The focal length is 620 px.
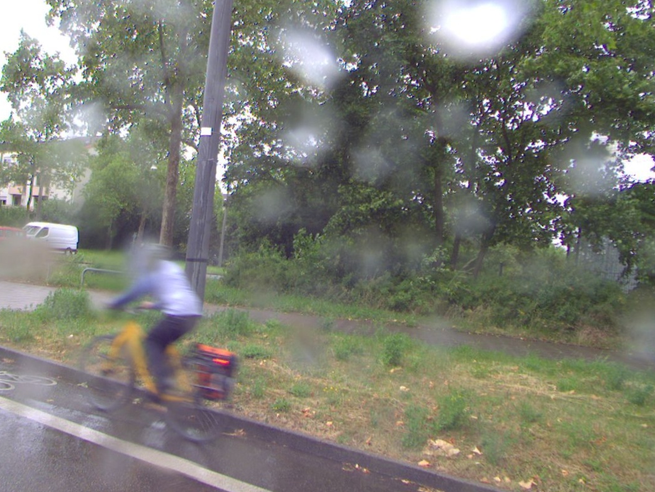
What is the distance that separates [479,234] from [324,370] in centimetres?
1269

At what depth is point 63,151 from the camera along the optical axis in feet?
155

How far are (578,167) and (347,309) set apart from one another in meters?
8.82

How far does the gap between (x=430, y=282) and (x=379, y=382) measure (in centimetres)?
896

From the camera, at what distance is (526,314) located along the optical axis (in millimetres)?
14640

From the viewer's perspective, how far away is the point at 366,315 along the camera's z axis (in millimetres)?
14615

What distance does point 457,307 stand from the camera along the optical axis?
596 inches

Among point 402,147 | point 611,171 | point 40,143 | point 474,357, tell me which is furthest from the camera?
point 40,143

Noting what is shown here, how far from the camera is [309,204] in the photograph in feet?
97.2

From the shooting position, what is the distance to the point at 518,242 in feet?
57.8

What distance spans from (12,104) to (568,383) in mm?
17917

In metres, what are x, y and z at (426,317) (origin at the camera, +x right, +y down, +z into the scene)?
(2.25, 1.62, 15.24)

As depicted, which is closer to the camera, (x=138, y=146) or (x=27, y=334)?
(x=27, y=334)

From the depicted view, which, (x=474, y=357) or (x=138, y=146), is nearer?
(x=474, y=357)

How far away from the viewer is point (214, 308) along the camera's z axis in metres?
5.30

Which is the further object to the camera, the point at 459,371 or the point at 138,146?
the point at 138,146

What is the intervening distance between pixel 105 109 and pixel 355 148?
25.8 ft

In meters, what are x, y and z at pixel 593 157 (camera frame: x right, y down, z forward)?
(6.65, -2.15, 17.32)

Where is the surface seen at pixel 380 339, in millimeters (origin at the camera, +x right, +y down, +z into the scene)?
(797, 1414, 9946)

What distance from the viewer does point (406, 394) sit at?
22.6ft

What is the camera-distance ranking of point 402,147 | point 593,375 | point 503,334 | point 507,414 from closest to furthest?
1. point 507,414
2. point 593,375
3. point 503,334
4. point 402,147

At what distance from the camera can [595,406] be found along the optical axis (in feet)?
23.5

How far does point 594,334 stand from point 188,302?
442 inches
